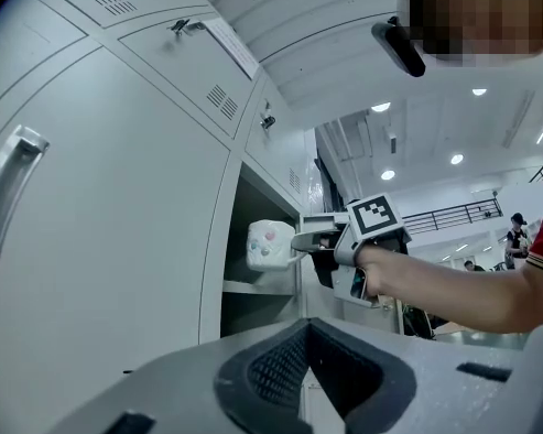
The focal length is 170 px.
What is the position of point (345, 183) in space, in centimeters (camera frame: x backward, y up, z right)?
(-510.9, 115.9, 238.5)

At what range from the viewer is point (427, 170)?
414.4 centimetres

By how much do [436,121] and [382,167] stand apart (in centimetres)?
219.0

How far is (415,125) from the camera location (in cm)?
320.1

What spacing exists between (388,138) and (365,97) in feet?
12.19

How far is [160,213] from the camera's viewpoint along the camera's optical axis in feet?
0.58

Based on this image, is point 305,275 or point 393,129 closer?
point 305,275

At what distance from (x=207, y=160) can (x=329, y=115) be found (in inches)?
61.27

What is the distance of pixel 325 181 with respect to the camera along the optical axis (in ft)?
15.04

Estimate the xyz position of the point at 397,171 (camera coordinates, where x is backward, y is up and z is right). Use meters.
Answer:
(-4.598, 1.686, 4.141)

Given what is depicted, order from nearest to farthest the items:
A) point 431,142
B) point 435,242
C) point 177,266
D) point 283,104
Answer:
point 177,266
point 283,104
point 431,142
point 435,242

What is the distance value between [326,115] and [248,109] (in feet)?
4.41

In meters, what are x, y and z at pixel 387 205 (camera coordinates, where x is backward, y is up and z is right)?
(-0.195, 0.020, 0.157)

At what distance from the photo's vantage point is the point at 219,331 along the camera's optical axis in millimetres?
187

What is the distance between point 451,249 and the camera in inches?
158.18

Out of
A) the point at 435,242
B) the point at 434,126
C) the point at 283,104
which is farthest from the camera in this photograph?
the point at 435,242

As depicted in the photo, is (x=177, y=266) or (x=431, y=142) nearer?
(x=177, y=266)

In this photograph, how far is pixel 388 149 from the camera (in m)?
4.05

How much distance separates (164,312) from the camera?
0.480 feet

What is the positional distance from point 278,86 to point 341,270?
1831 millimetres

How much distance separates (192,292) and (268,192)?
0.28 meters

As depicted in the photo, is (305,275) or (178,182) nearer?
(178,182)

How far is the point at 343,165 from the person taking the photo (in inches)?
187.48
